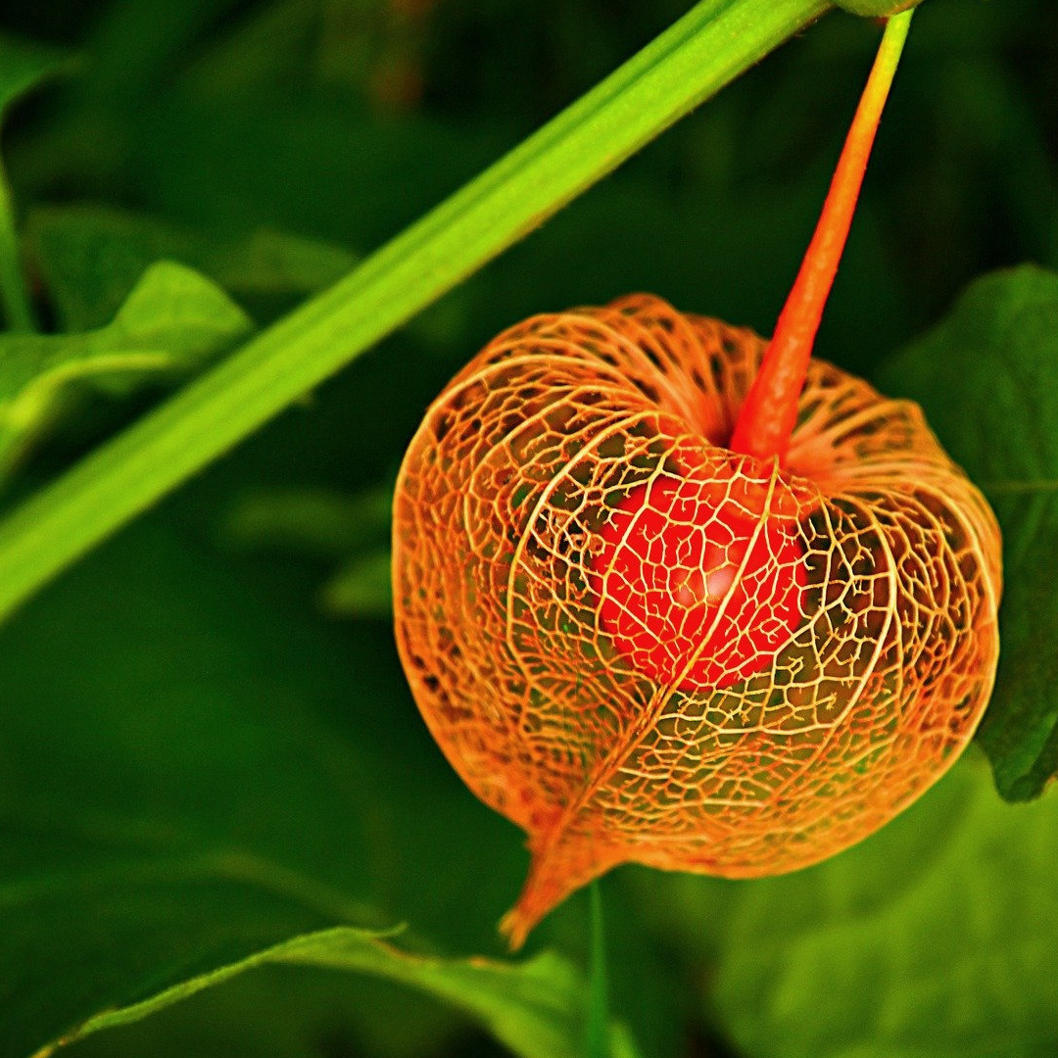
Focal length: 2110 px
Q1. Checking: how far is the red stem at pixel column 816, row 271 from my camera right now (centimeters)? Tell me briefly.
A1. Roughly 15.4 cm.

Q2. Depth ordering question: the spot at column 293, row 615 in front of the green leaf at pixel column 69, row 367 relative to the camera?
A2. no

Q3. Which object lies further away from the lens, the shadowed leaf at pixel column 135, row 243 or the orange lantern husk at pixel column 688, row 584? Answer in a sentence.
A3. It would be the shadowed leaf.

